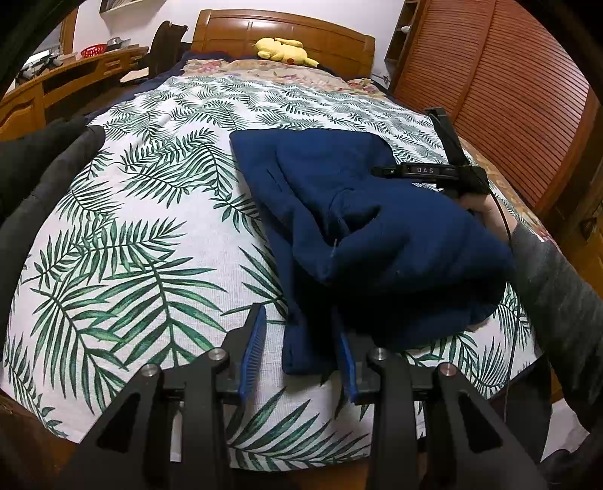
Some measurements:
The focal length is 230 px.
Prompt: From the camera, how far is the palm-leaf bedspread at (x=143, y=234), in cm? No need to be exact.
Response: 16 cm.

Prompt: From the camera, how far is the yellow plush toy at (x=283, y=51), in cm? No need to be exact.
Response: 114 cm.

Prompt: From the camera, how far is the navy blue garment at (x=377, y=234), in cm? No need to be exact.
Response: 10 cm.

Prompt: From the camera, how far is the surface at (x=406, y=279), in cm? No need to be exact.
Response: 10 cm.

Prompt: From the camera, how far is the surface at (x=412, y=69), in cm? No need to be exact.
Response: 112 cm.

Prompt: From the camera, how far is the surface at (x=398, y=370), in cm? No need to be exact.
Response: 7 cm.

